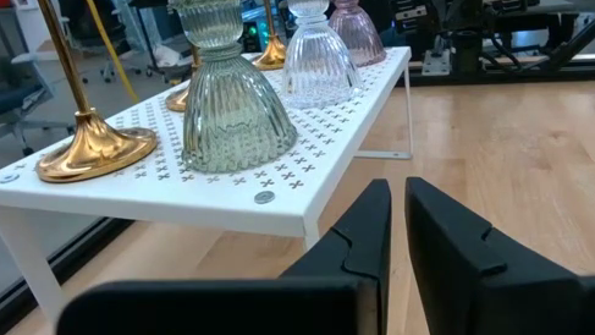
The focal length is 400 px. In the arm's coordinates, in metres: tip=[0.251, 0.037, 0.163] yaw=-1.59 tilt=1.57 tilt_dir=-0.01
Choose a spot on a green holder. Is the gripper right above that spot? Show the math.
Green holder: at (225, 93)
Spot straight below the gripper: below the image
Offset right in the image ≈ -0.082 m
Offset up in the image ≈ 0.110 m
Image right, in the arm's axes = (cos(yaw), sin(yaw)) = (cos(-1.59), sin(-1.59)) = (-0.019, -1.000)
Image up, in the arm's axes = (-sin(yaw), cos(yaw)) = (1.000, -0.019)
Move = offset right * image right + offset up * image up = -0.082 * (-0.019, -1.000) + 0.110 * (1.000, -0.019) = (0.112, 0.080) m
Goal = tip + move = (0.251, 0.037) + (0.112, 0.080) = (0.363, 0.117) m
Distance to move = sqrt(0.112^2 + 0.080^2) = 0.138 m
Lined up (within 0.02 m)? 0.138 >= 0.02, so no
